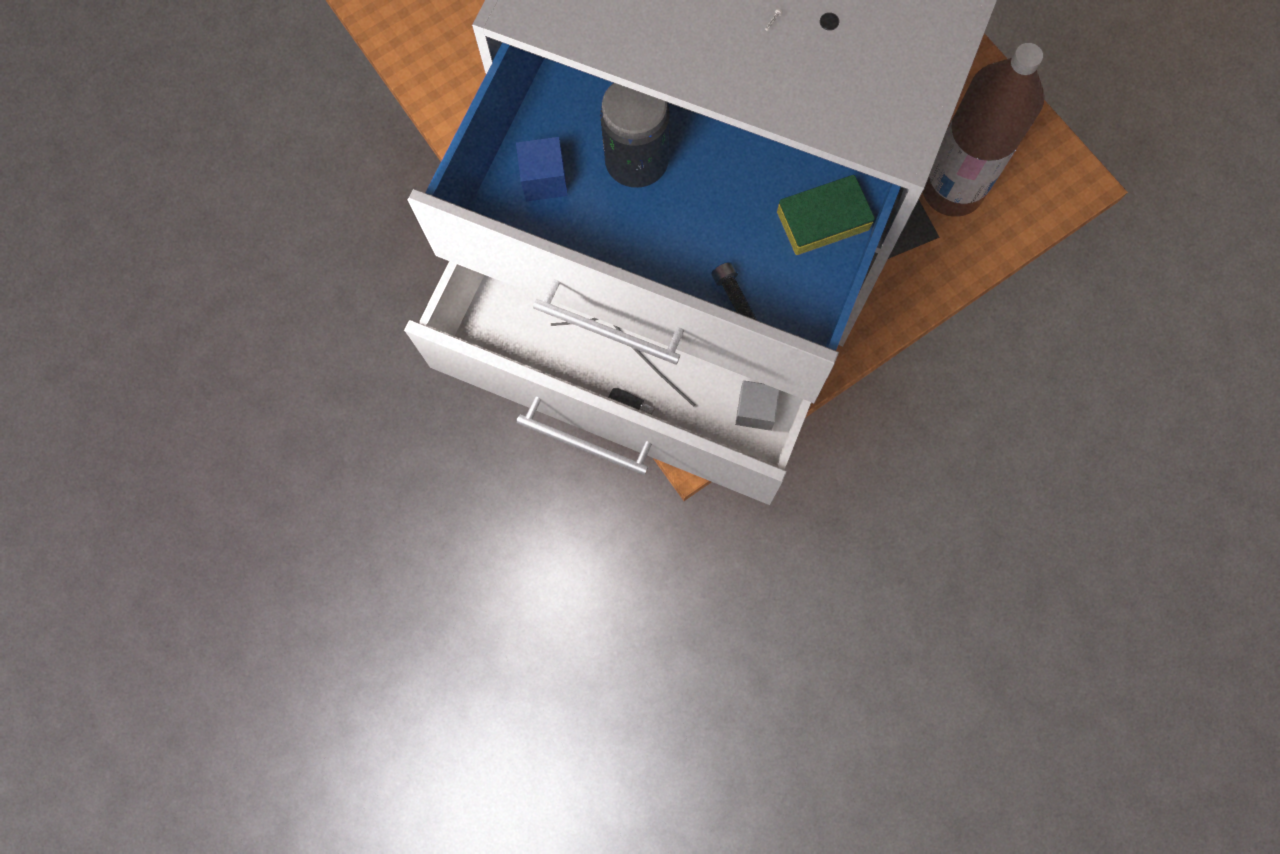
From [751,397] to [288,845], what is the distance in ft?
4.43

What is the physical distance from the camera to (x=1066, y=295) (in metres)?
2.19

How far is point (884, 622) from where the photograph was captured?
2025mm

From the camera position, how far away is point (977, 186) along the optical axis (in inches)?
53.95

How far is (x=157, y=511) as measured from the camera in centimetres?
210.7

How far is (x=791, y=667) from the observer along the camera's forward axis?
200.7cm

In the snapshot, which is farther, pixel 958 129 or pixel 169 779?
pixel 169 779

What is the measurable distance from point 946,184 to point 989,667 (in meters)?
1.02

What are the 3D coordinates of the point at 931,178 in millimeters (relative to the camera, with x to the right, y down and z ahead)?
(393, -335, 1420)

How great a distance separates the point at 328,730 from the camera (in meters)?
1.99

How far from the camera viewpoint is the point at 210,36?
238.3 cm

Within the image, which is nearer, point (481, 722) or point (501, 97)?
point (501, 97)

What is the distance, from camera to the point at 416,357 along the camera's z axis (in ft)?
7.15

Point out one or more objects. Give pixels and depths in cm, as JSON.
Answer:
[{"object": "bolt", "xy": [732, 288], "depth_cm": 108.8}, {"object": "cube", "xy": [757, 405], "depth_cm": 118.2}]

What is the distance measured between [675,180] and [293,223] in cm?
137.8

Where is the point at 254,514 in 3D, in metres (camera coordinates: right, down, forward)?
(-0.770, 0.175, 2.102)

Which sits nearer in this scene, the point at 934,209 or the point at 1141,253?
the point at 934,209

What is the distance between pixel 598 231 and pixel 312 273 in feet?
4.22
